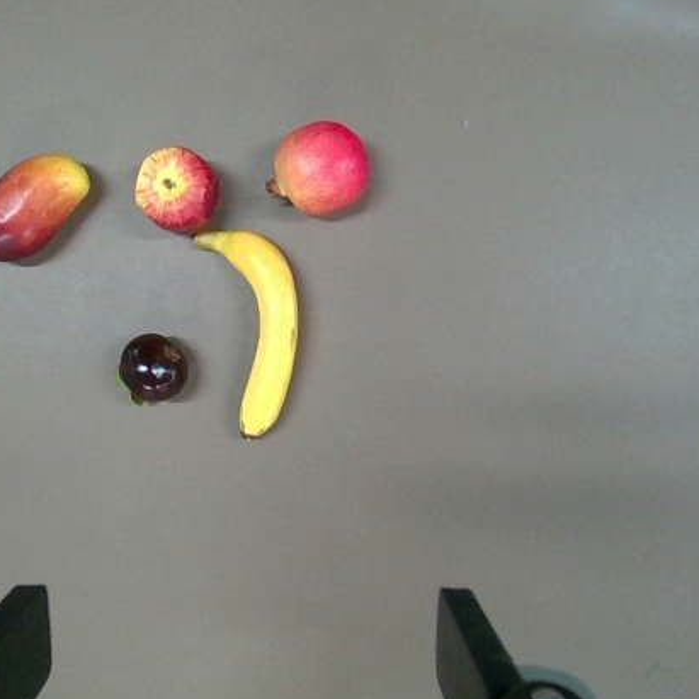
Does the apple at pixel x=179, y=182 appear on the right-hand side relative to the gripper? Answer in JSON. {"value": false}
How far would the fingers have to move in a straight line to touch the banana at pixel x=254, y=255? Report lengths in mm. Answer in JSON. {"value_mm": 439}
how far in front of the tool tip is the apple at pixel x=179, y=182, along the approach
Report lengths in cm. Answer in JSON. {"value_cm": 39.3}
